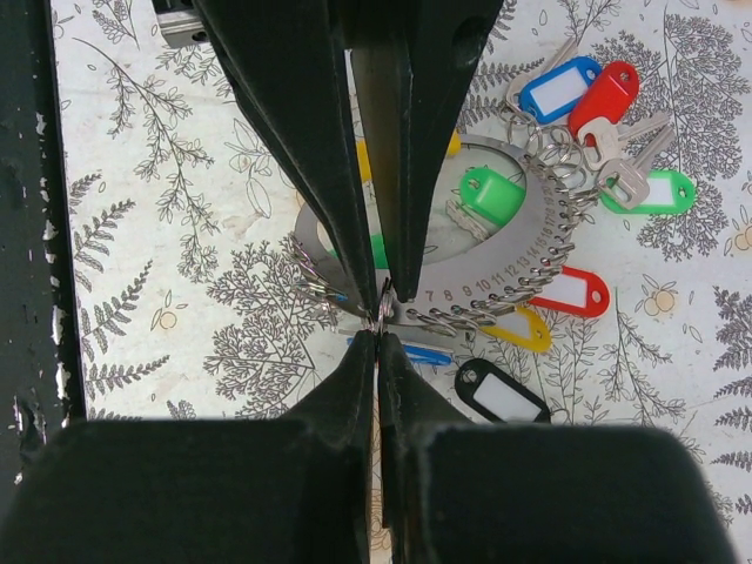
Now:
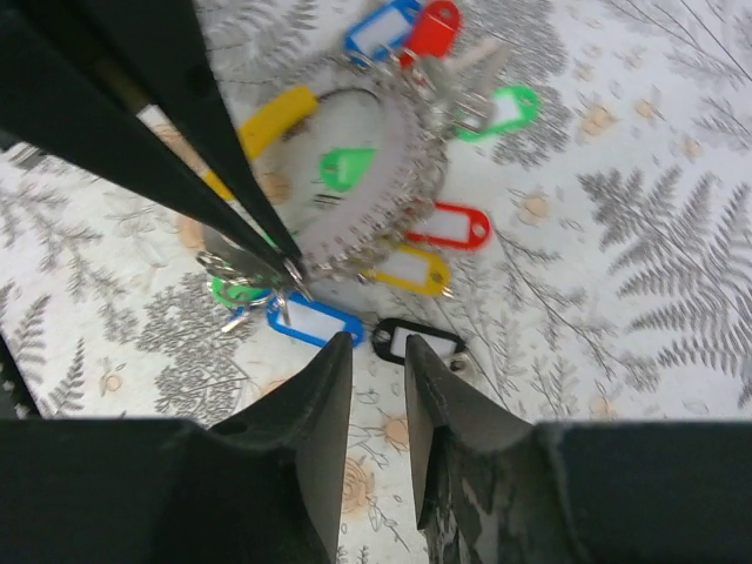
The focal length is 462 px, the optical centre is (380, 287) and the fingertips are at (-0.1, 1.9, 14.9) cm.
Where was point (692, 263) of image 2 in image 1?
out of view
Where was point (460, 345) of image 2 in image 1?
[543, 413]
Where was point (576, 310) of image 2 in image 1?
[669, 420]
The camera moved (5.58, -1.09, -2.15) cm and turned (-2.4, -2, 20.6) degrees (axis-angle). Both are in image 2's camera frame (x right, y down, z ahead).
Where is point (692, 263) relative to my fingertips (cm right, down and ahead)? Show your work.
In image 1: out of view, so can't triangulate
Depth by eye ~ 23.3 cm
Right of the camera ~ 16.0 cm
Down from the camera ~ -1.2 cm
Offset = (right, down, depth) - fingertips = (16.0, -1.2, 23.3) - (-0.1, 1.9, 14.9) = (16.1, -3.1, 8.4) cm
Is that point where the fingertips would close? no
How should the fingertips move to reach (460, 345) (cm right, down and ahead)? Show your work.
In image 1: (543, 413)
Lens distortion: small
Without the rotation = (543, 413) rotated by (2.4, 2, -20.6) degrees = (591, 326)
Shift in x = 591 - 460 = 131 px
Pixels from centre = 591 - 380 = 211 px
Depth = (focal length * move right - pixels from centre * move ahead) / shift = (462 * 5.58 - 211 * (-2.15)) / 131 = (2577.96 - (-453.65)) / 131 = 3031.61 / 131 = 23.1 cm
Right of the camera = (x - centre x) * depth / focal length = (460 - 380) * 23.1 / 462 = 4.0 cm
Down from the camera = (y - centre y) * depth / focal length = (345 - 287) * 23.1 / 462 = 2.9 cm
Offset = (right, down, depth) - fingertips = (4.0, 2.9, 23.1) - (-0.1, 1.9, 14.9) = (4.1, 1.0, 8.2) cm
Is that point where the fingertips would close? no
